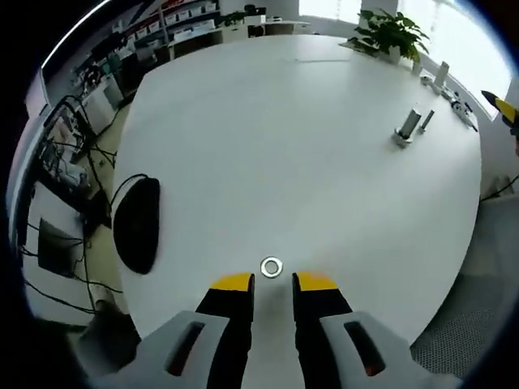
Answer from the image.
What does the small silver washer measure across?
19 millimetres
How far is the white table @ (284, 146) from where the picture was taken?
209 millimetres
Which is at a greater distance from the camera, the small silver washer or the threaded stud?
the threaded stud
